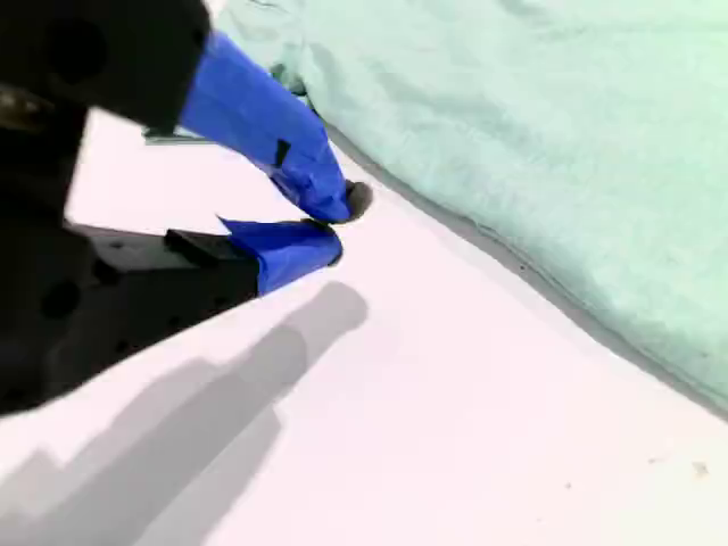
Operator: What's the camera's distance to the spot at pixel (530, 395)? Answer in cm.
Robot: 12.2cm, roughly.
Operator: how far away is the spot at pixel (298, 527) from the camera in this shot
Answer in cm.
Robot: That's 11.4cm.
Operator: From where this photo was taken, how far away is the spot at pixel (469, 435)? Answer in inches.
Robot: The spot at pixel (469, 435) sits about 4.7in away.
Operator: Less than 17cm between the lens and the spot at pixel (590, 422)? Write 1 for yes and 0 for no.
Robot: 1
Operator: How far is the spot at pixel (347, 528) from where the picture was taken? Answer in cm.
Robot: The camera is 11.1cm from the spot at pixel (347, 528).
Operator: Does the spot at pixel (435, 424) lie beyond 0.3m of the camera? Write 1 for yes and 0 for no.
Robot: 0
